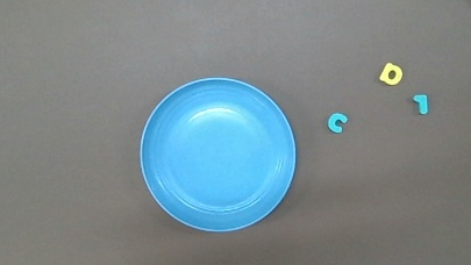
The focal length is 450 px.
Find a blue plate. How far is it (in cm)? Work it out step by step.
Location: (218, 154)
Opposite edges: (163, 99), (273, 209)
Size in the image = √((273 - 163)² + (209 - 99)²) = 156 px
Actual size ≈ 19.8 cm
Depth = focal length · actual size / size in the image = 450 · 19.8 / 156 = 57.1 cm
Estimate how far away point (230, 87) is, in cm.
56.8
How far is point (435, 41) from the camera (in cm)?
57.3
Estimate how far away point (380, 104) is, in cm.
58.4
